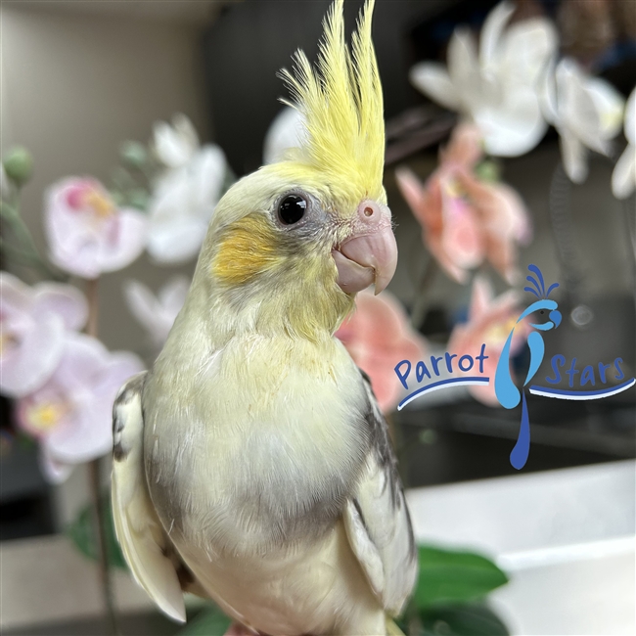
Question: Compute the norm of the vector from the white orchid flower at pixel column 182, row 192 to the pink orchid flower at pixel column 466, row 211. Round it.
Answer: 15 cm

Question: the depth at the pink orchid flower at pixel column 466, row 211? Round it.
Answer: 39 cm

